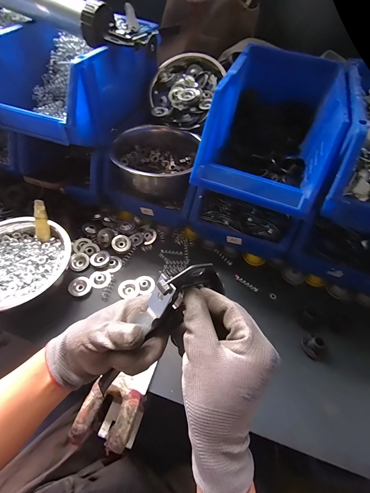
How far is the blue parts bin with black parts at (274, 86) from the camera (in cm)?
44.6
